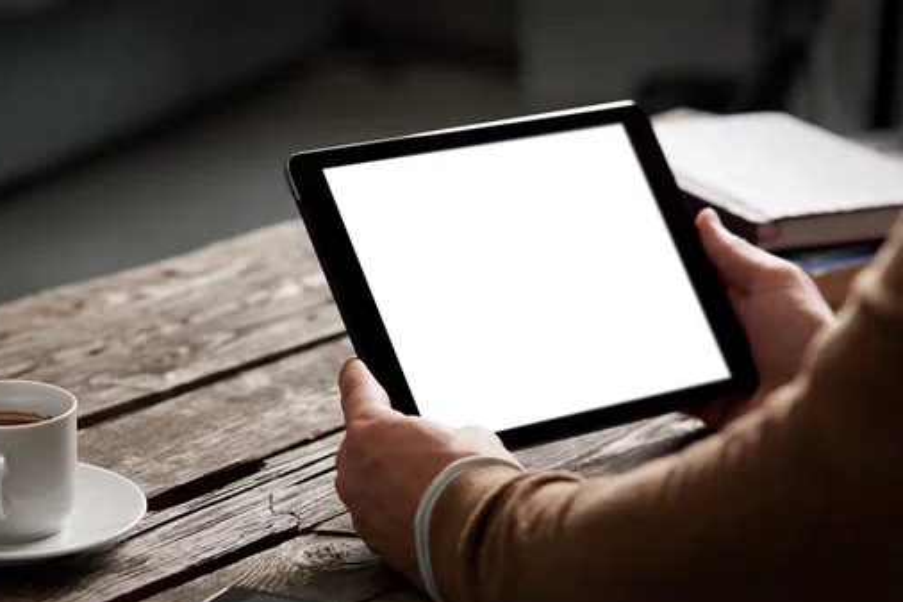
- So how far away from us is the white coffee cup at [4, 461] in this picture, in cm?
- About 108 cm.
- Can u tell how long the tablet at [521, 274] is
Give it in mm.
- About 234 mm.
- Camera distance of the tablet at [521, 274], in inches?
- About 48 in.
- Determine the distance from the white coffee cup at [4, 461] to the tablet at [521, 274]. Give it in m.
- About 0.29 m.
